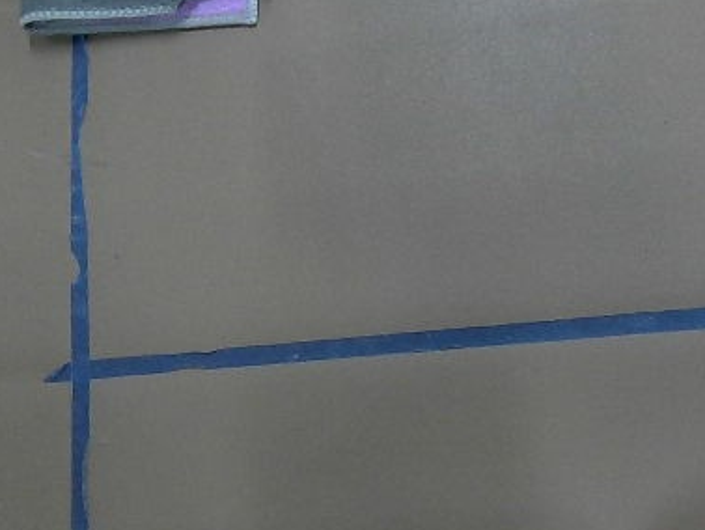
1. distance camera the point at [547, 79]
42.4 centimetres
2. Camera-to-point at [446, 473] range?
40.8 centimetres
3. which one is more distant the point at [614, 473] or the point at [17, 469]
The point at [17, 469]
4. How much distance separates the camera from the point at [489, 40]?
43.3 centimetres
5. How far back from the lens is the point at [191, 43]?
46.7 centimetres
6. camera to the point at [554, 204] distance pls
41.5 centimetres
